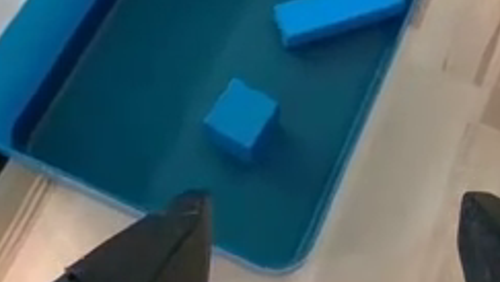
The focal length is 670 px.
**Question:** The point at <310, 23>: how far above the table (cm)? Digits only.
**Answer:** 1.8

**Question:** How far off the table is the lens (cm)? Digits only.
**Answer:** 35.1

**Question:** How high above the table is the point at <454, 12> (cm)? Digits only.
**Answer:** 0.0

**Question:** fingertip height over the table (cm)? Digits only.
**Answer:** 24.4

